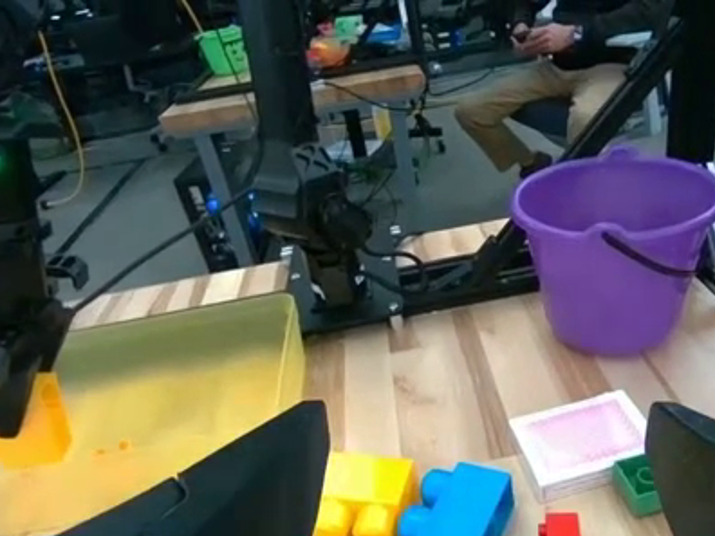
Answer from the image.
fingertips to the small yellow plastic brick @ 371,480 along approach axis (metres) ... 0.24
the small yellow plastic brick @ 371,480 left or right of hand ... left
